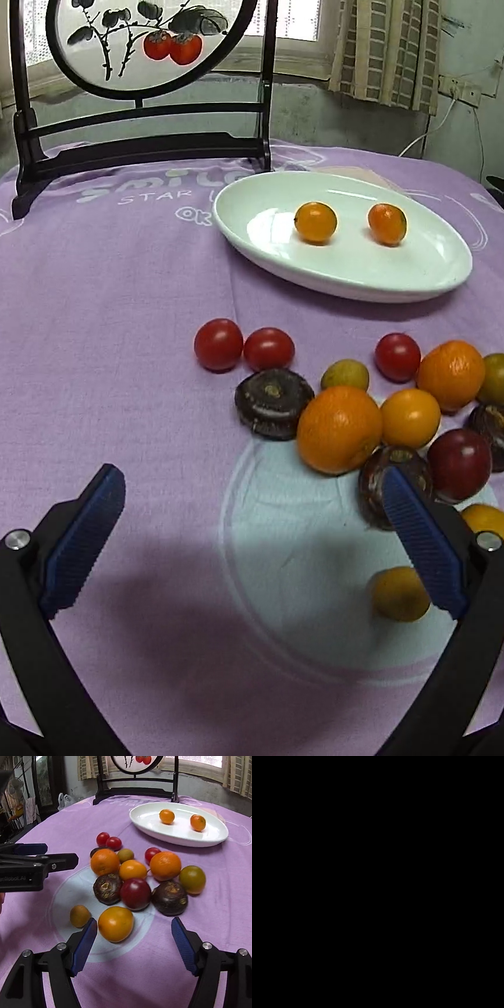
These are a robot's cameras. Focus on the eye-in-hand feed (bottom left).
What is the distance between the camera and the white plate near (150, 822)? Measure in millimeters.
Close to 320 mm.
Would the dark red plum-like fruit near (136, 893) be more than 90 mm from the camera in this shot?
yes
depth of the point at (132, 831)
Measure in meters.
Somewhere near 0.299 m.
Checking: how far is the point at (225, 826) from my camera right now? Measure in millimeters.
Around 251 mm.
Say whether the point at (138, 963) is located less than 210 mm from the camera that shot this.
yes
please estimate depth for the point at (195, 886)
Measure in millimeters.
It's about 156 mm away.
